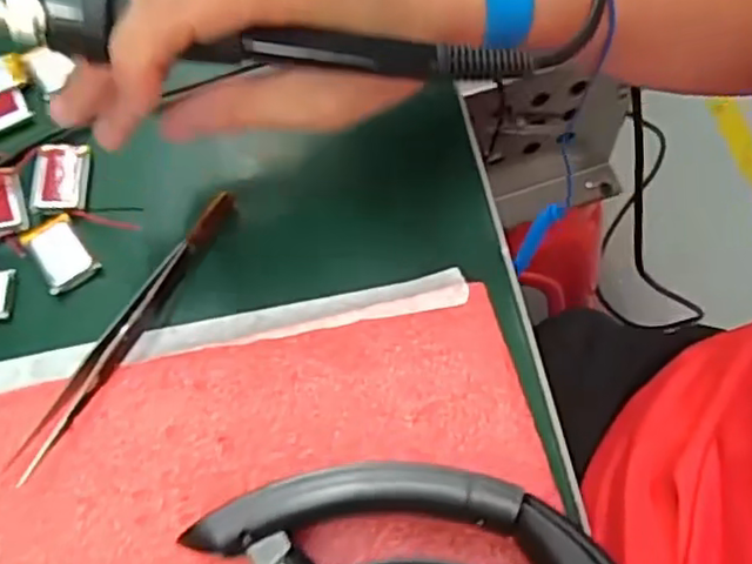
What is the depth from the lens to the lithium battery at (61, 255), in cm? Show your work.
Edge pixels: (42, 223), (80, 287)
True size across the view ~ 2.8 cm
Size in pixels = sqrt((80 - 42)**2 + (287 - 223)**2) = 74 px
Focal length ~ 780 px
Distance from the camera = focal length * true size / size in pixels = 780 * 2.8 / 74 = 29.5 cm
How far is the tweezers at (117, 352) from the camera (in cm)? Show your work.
Edge pixels: (230, 192), (12, 464)
True size across the view ~ 12.4 cm
Size in pixels = sqrt((230 - 12)**2 + (464 - 192)**2) = 349 px
Distance from the camera = focal length * true size / size in pixels = 780 * 12.4 / 349 = 27.7 cm
